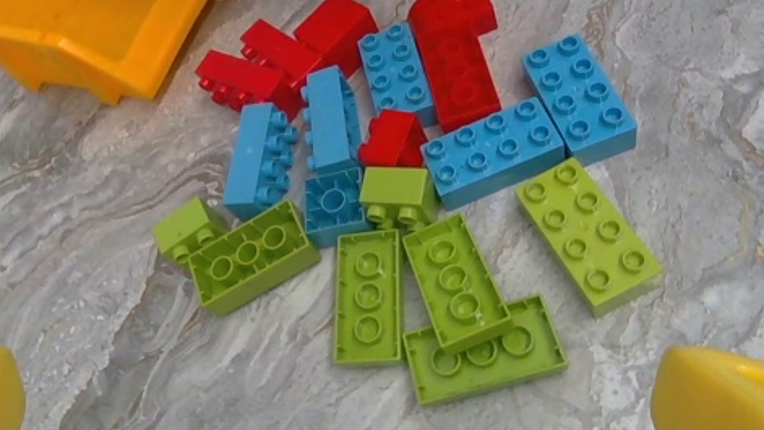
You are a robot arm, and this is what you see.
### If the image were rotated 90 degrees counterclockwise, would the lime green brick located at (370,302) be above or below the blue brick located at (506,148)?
Below.

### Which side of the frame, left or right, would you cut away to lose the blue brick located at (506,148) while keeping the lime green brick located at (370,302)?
Right.

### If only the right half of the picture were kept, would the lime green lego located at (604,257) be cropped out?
No.

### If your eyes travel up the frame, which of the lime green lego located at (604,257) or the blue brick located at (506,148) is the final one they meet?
The blue brick.

